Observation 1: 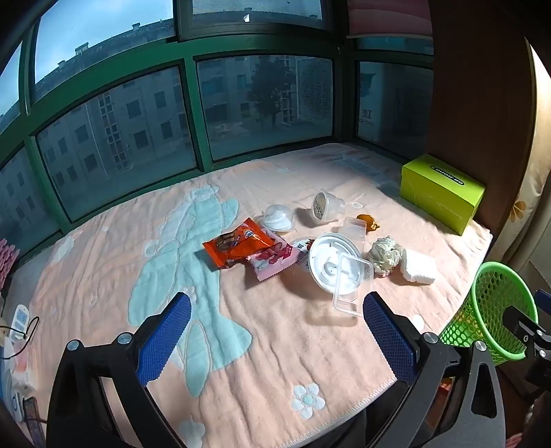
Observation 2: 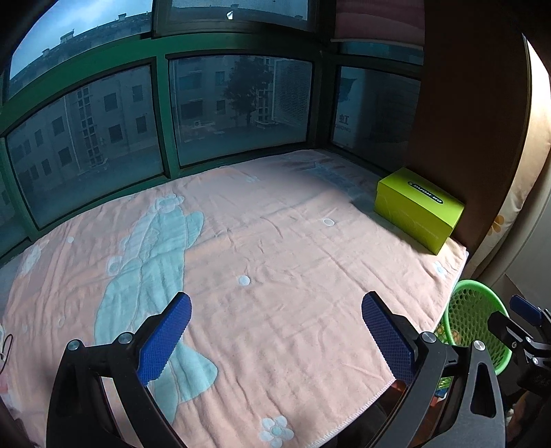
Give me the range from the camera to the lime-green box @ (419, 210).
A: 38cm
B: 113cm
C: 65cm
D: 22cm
A
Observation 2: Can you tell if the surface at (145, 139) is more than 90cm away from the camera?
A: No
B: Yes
A
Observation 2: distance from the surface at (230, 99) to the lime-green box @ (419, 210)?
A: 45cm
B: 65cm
B
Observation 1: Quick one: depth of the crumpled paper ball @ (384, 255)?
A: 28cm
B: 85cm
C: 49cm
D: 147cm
A
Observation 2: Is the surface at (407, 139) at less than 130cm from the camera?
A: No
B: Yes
B
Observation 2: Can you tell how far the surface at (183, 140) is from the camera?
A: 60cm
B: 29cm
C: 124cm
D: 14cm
A
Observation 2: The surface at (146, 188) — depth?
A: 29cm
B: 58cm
B
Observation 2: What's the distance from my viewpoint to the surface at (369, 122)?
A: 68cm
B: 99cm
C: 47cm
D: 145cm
A
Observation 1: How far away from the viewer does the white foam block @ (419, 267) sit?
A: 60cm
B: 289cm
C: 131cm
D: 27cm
D
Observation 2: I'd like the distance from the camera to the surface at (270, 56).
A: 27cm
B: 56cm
B
